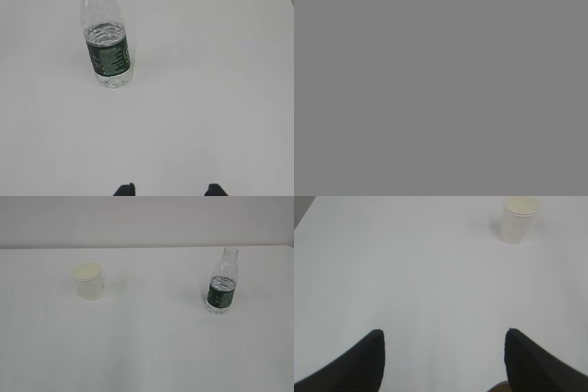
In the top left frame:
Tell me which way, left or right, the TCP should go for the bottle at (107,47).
left
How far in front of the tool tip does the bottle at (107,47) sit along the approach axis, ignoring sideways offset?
12.9 inches
